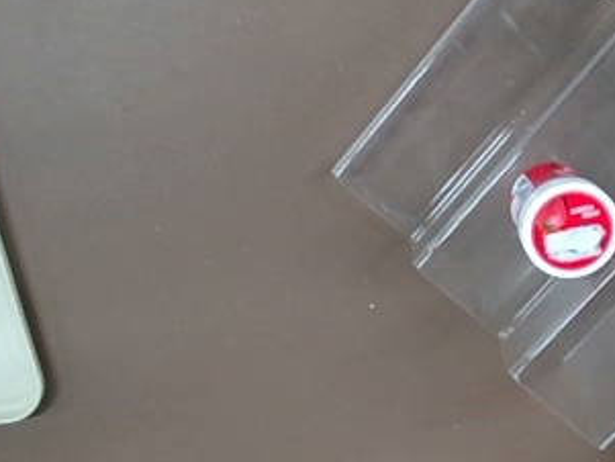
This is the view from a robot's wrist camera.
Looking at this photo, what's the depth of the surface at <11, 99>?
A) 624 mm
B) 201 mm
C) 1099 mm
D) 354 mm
A)
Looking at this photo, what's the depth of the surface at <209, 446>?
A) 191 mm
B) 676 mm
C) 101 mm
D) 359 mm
B)
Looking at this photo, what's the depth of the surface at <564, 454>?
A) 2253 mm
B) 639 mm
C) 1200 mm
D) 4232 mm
B)
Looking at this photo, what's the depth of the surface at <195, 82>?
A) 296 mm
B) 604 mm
B)
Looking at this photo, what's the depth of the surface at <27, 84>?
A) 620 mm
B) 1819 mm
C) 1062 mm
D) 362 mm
A)
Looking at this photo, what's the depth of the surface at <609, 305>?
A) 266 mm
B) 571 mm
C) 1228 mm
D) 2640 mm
B)
